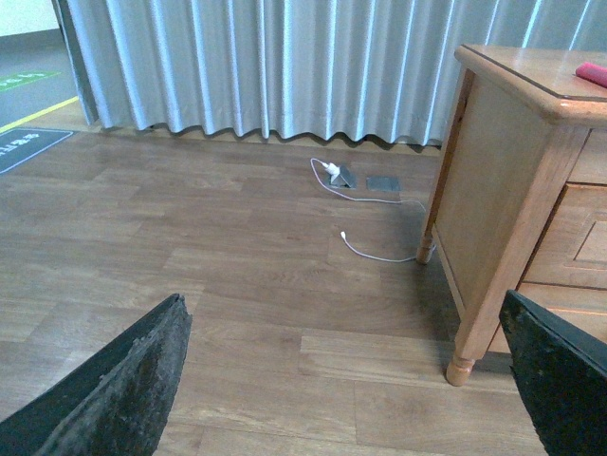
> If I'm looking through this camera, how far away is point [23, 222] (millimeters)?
1124 millimeters
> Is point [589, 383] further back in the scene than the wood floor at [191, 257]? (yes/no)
No
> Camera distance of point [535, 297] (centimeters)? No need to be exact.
56 centimeters
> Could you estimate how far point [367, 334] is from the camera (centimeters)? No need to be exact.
81 centimeters
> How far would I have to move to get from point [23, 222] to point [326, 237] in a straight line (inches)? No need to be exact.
36 inches
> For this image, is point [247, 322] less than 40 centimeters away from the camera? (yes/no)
No
